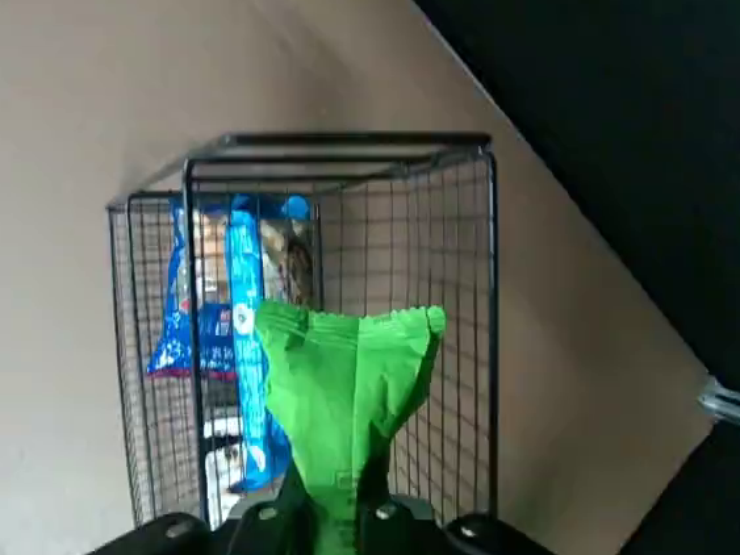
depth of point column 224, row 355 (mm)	526
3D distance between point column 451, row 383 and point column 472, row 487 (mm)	152
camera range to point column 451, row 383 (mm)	664
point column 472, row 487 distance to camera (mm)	685
